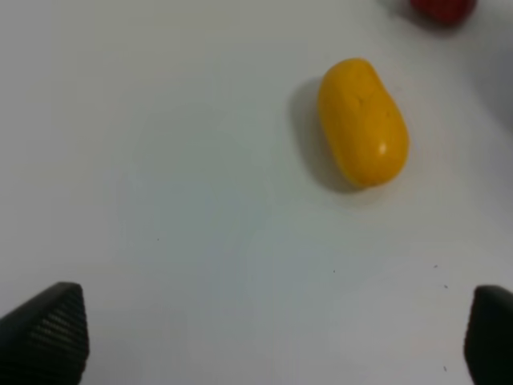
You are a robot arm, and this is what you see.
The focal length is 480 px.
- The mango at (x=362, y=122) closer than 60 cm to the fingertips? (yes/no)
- Yes.
